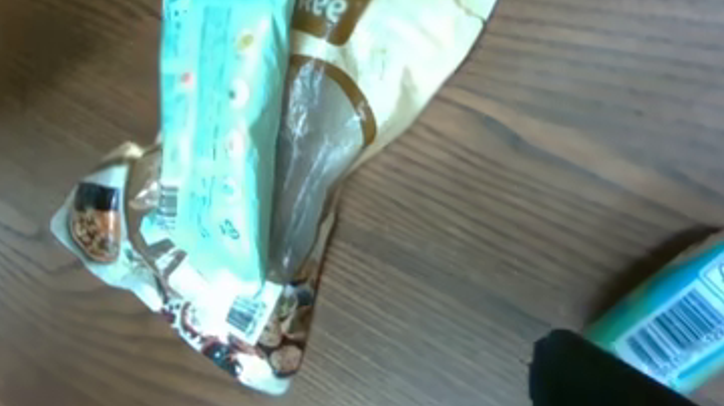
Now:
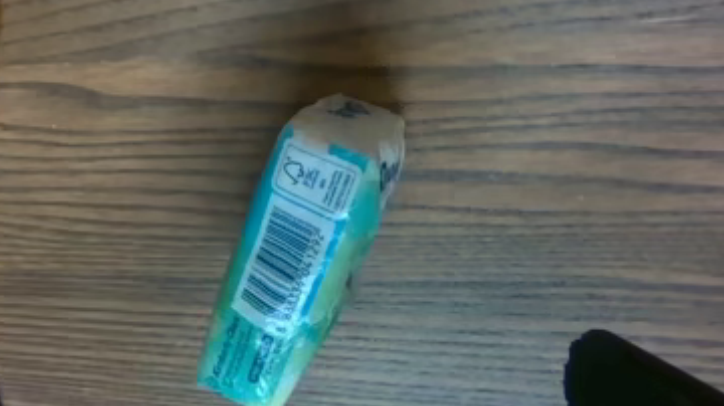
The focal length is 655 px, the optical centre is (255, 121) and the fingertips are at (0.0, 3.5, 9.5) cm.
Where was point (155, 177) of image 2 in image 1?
[533, 220]
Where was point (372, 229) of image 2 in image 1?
out of view
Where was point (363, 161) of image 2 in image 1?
out of view
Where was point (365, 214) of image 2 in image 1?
out of view
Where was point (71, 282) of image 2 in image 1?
[418, 264]
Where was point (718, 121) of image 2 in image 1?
out of view
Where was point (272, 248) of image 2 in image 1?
[674, 318]
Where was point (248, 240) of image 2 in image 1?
[649, 303]
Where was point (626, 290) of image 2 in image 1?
out of view
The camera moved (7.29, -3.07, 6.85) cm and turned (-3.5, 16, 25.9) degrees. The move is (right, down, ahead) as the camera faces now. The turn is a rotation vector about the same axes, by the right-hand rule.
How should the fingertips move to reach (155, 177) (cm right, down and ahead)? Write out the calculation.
Match in image 1: (533, 220)
Lens distortion: small
Corrected for the turn = (533, 220) rotated by (3.5, -16, -25.9) degrees = (346, 93)
Disparity in x = 346 - 155 = 191 px
Pixels from centre = 346 - 255 = 91 px
Depth = (focal length * move right - pixels from centre * move ahead) / disparity = (655 * 7.29 - 91 * 6.85) / 191 = (4774.95 - 623.35) / 191 = 4151.6 / 191 = 21.7 cm
Right of the camera = (x - centre x) * depth / focal length = (155 - 255) * 21.7 / 655 = -3.3 cm
Down from the camera = (y - centre y) * depth / focal length = (177 - 121) * 21.7 / 655 = 1.9 cm
Offset = (right, down, depth) - fingertips = (-3.3, 1.9, 21.7) - (0.0, 3.5, 9.5) = (-3.3, -1.6, 12.2) cm
Is that point where the fingertips would close? no
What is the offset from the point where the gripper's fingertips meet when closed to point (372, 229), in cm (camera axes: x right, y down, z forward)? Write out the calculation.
Match in image 1: out of view, so can't triangulate
Estimated depth ≈ 15.1 cm
Right of the camera = (x - centre x) * depth / focal length = (372 - 255) * 15.1 / 655 = 2.7 cm
Down from the camera = (y - centre y) * depth / focal length = (229 - 121) * 15.1 / 655 = 2.5 cm
Offset = (right, down, depth) - fingertips = (2.7, 2.5, 15.1) - (0.0, 3.5, 9.5) = (2.7, -1.0, 5.6) cm
Is that point where the fingertips would close? no
